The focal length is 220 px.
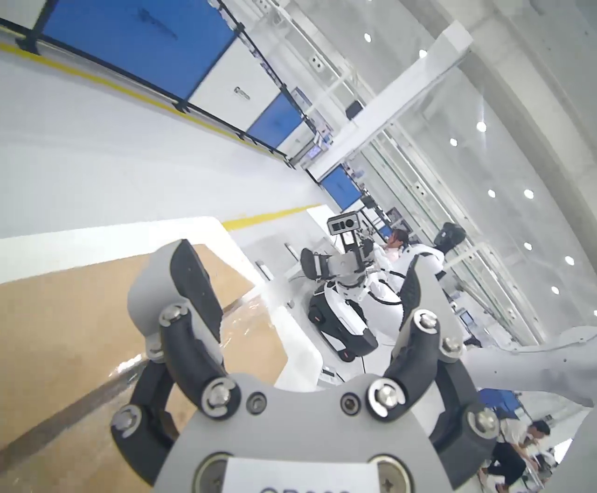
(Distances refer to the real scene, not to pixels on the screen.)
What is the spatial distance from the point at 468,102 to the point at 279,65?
5.594 m

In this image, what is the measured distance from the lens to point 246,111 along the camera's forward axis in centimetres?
337.9

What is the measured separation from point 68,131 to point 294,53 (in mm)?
7719

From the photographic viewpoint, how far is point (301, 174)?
630.4cm

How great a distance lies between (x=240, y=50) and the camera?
241.5 centimetres

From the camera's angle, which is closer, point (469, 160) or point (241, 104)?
point (241, 104)

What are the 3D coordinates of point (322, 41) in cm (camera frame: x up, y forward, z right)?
(646.7, 670.3, 54.7)

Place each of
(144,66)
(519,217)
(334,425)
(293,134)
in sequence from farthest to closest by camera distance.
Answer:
(519,217), (293,134), (144,66), (334,425)

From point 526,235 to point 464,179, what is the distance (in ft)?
8.127

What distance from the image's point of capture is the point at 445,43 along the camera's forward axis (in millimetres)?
4537

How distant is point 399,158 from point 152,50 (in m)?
7.382

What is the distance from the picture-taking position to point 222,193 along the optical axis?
7.365ft

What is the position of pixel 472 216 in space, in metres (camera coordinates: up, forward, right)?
(0.985, 7.139, 5.497)

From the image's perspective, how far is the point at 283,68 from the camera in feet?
22.347

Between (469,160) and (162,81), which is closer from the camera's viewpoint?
(162,81)

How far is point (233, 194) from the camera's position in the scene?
2417 millimetres

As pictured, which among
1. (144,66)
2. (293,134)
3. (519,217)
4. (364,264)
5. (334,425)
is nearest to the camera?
(334,425)

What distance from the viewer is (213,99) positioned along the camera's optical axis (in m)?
2.793

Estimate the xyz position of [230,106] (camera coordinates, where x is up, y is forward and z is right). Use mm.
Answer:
(1982, 3063, -1044)

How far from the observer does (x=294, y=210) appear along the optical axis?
3.740 metres

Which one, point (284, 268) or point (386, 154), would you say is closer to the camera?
point (284, 268)

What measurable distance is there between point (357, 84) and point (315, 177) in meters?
3.227

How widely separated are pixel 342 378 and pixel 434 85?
709.8 cm
